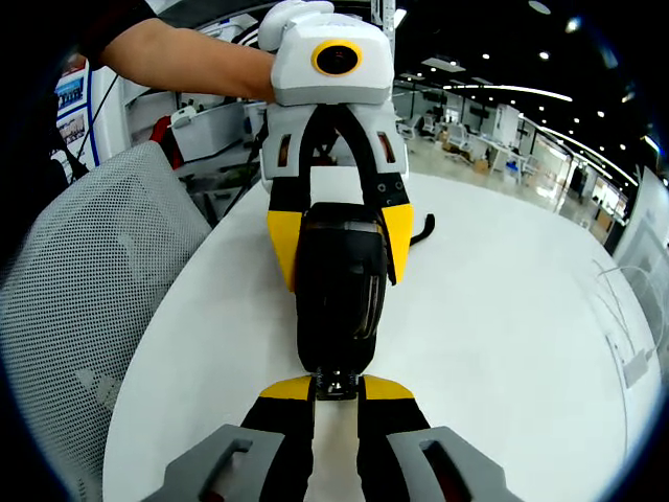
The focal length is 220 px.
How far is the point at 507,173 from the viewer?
3.292 m

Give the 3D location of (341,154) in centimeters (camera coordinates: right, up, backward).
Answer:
(1.6, 47.9, -86.7)

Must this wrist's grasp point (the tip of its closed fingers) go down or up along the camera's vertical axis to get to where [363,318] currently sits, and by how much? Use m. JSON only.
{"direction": "up", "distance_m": 0.037}

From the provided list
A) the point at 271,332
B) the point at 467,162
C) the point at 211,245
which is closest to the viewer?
the point at 271,332

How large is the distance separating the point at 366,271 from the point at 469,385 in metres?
0.116

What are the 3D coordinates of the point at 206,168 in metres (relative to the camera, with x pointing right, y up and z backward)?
(-0.652, 0.482, -0.885)

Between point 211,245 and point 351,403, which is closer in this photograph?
point 351,403

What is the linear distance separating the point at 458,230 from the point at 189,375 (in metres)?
0.335

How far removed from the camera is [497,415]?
9.7 centimetres

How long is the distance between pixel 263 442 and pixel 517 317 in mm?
229

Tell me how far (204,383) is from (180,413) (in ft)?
0.102

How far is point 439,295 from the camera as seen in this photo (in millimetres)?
182

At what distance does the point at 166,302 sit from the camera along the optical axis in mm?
161

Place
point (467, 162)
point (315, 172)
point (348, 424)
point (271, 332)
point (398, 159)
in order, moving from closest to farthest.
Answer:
point (348, 424) → point (398, 159) → point (271, 332) → point (315, 172) → point (467, 162)

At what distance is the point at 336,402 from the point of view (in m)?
0.116

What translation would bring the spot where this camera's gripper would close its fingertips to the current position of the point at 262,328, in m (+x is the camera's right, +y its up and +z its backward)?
(-0.059, 0.015, -0.027)

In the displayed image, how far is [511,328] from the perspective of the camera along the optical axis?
5.96 inches

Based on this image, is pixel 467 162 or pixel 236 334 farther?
pixel 467 162

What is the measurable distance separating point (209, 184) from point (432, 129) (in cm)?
478.1

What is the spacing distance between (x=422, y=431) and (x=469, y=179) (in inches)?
138.88

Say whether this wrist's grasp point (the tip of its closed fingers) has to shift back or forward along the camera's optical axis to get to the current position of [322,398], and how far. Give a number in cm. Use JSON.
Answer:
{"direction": "back", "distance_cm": 2.0}

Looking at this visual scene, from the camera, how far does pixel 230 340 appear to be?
0.469ft

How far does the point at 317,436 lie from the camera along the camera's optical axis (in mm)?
99

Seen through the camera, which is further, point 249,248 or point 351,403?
point 249,248

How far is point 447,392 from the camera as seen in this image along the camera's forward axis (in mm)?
117

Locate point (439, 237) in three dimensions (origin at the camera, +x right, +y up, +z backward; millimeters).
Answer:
(126, 35, -253)

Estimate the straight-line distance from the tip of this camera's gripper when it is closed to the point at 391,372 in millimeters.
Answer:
33
